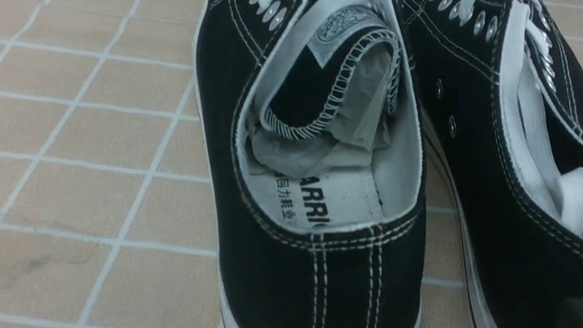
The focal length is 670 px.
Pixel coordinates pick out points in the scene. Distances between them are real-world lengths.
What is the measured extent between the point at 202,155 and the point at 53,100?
0.08 metres

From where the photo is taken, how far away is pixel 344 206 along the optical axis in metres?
0.26

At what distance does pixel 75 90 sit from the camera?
34.2cm

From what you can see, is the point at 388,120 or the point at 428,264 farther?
the point at 428,264

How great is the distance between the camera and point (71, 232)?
0.28 m

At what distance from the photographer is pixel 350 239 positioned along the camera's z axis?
0.557 feet

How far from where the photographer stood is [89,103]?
1.099ft

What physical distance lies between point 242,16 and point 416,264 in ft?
0.46

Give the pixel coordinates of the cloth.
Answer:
(24, 169)

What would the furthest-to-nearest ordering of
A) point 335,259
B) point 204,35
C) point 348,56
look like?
point 204,35 > point 348,56 > point 335,259

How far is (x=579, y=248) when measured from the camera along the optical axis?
0.18 m

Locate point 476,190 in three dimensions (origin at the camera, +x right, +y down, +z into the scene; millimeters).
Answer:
(65, 9, 232)

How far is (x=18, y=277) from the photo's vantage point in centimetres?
26.0

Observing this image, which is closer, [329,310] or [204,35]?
[329,310]

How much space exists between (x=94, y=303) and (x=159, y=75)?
0.14 meters

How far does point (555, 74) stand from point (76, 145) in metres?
0.21

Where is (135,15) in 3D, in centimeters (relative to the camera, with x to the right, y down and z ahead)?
(-8.7, -8.4, 39.3)

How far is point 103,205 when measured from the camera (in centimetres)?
28.7
